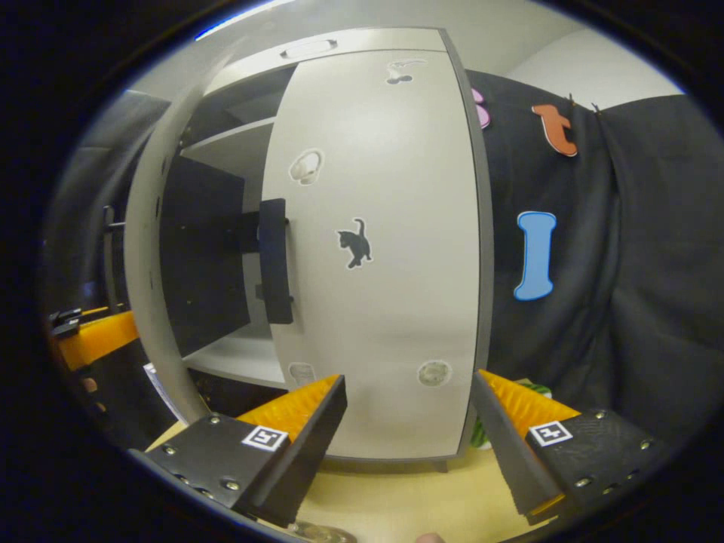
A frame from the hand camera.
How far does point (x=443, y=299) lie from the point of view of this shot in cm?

25.1 centimeters

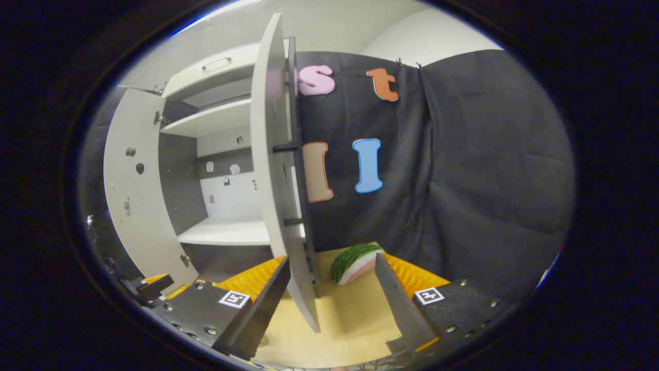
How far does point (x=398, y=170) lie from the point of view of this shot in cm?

81.1 centimeters

